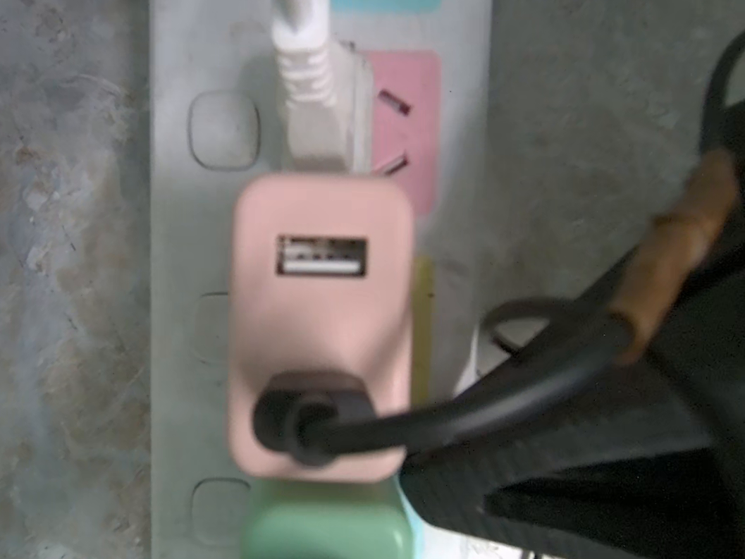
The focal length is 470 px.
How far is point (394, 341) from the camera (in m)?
0.072
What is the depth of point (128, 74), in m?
0.135
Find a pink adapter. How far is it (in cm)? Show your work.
Pixel: (322, 252)
Endpoints: (229, 325), (411, 330)
Apparent size = √((411 − 229)² + (330 − 325)²) = 182 px
Real size ≈ 2.8 cm
Distance from the camera = focal length × real size ÷ apparent size = 470 × 2.8 ÷ 182 = 7.2 cm
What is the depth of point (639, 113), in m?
0.133
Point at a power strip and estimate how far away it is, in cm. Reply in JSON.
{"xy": [425, 8], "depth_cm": 12.0}
